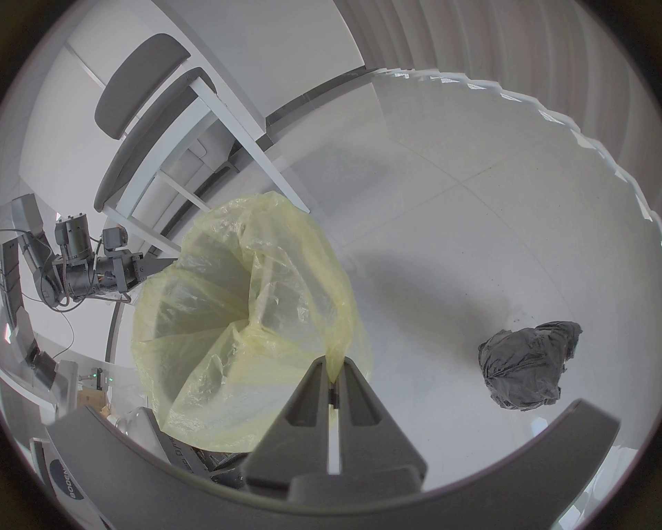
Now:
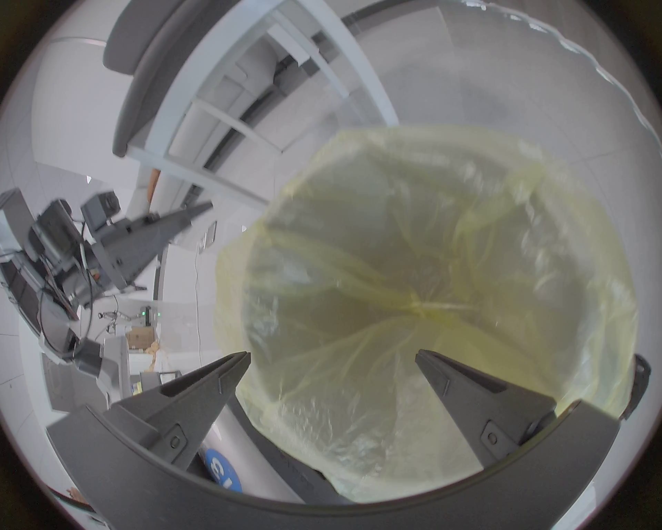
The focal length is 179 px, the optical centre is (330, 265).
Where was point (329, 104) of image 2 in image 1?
[263, 184]
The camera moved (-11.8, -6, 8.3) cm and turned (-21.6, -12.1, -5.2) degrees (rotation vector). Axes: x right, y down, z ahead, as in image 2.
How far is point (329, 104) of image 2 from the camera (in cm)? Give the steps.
Same point in image 1: (263, 184)
Lens distortion: too large to triangulate
Estimated depth ≈ 53.1 cm
